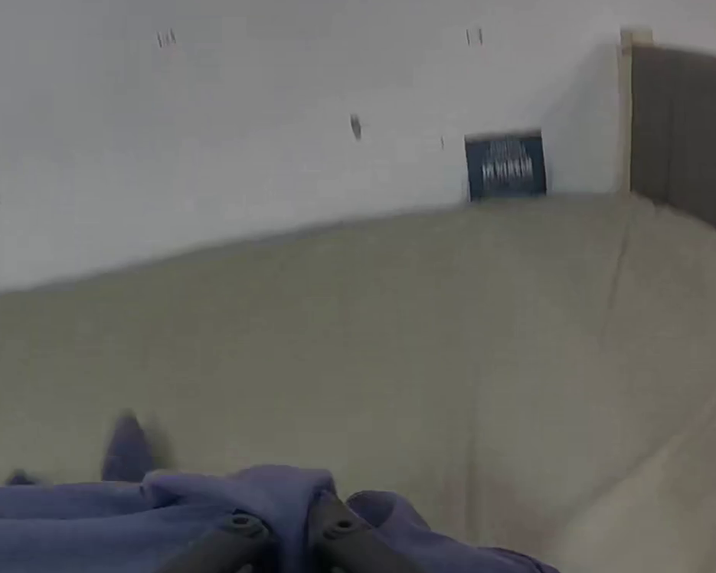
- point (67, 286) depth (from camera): 89.4 cm
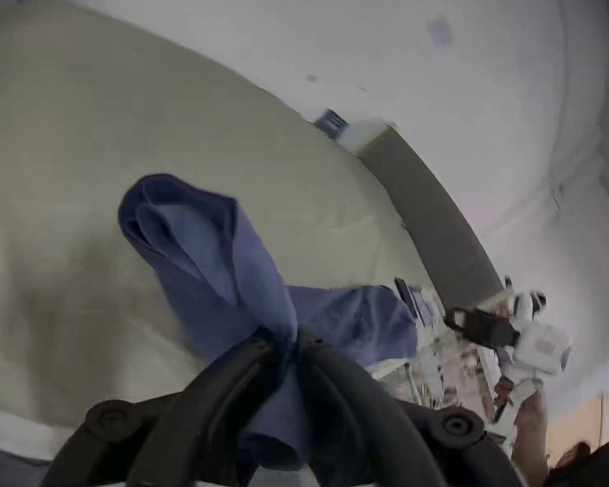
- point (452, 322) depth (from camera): 31.6 cm
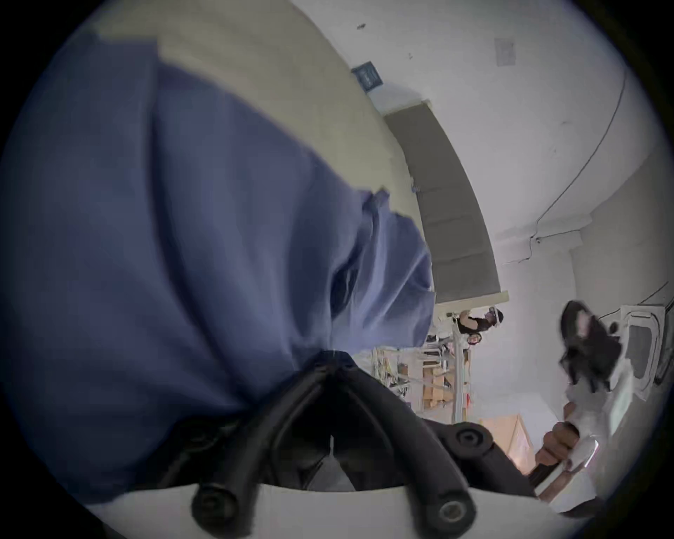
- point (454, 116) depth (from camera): 97.7 cm
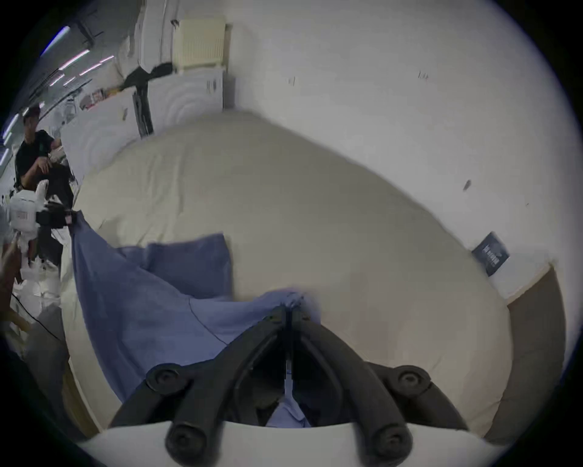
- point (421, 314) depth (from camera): 27.9 cm
